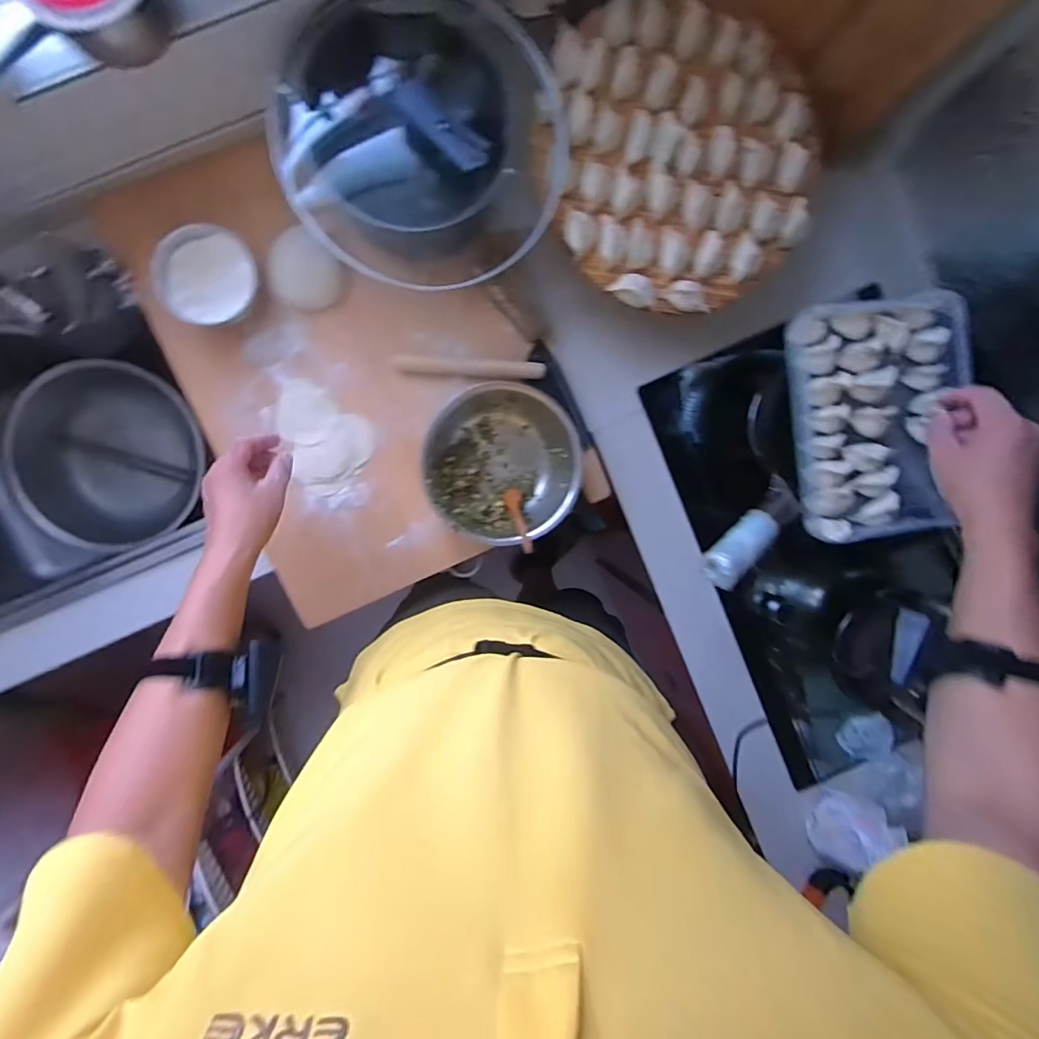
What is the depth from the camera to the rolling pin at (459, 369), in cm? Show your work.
Edge pixels: (392, 364), (546, 373)
Actual span across the line of sight ≈ 22.1 cm
Span in the image = √((546 − 392)² + (373 − 364)²) = 154 px
Focal length ≈ 510 px
Depth = focal length × actual span / span in the image = 510 × 22.1 / 154 = 73.2 cm
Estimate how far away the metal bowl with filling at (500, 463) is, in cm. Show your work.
Edge pixels: (502, 382), (502, 546)
Actual span across the line of sight ≈ 23.3 cm
Span in the image = 546 − 382 = 164 px
Depth = focal length × actual span / span in the image = 510 × 23.3 / 164 = 72.5 cm
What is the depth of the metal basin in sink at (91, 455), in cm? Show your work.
Edge pixels: (0, 453), (206, 453)
Actual span across the line of sight ≈ 38.0 cm
Span in the image = 206 − 0 = 206 px
Depth = focal length × actual span / span in the image = 510 × 38.0 / 206 = 94.1 cm
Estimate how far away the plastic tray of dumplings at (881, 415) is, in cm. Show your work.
Edge pixels: (878, 300), (878, 538)
Actual span across the line of sight ≈ 30.5 cm
Span in the image = 538 − 300 = 238 px
Depth = focal length × actual span / span in the image = 510 × 30.5 / 238 = 65.4 cm
